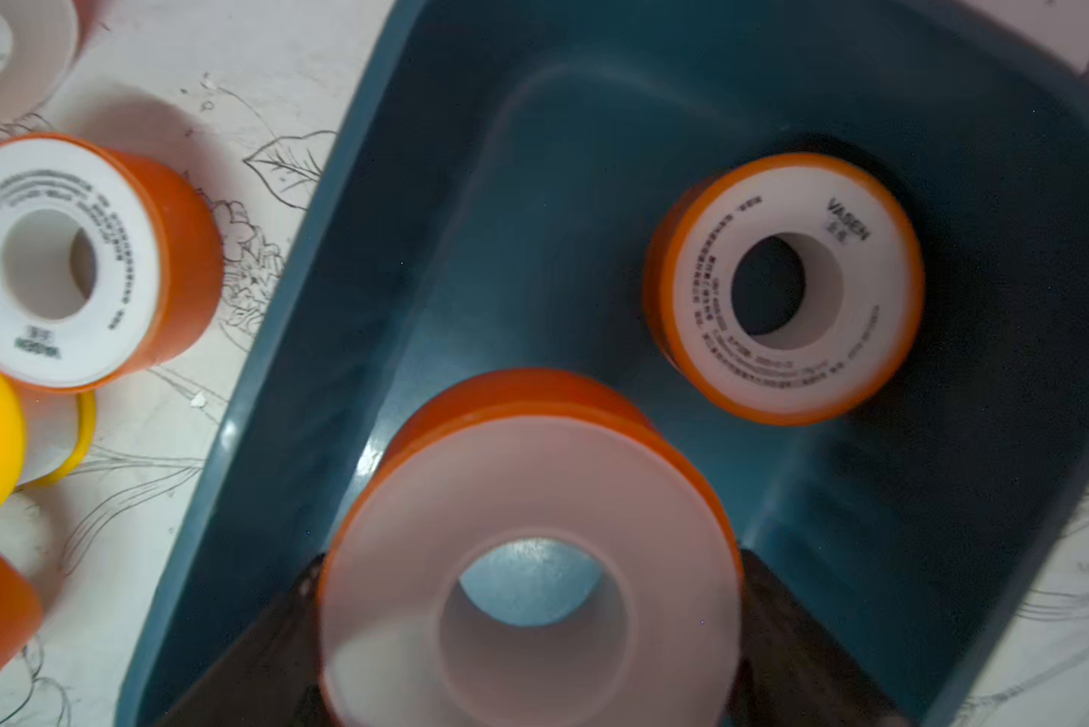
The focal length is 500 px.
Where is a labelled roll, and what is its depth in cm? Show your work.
Pixel: (796, 373)
Opposite edges: (661, 351), (913, 232)
Span in pixels = sqrt((913 - 661)**2 + (351 - 232)**2) = 279 px
Actual span ~ 7.2 cm
Depth = focal length * actual span / span in pixels = 500 * 7.2 / 279 = 12.9 cm
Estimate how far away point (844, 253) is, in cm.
13.7
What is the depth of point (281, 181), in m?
0.171
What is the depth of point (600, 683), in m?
0.083
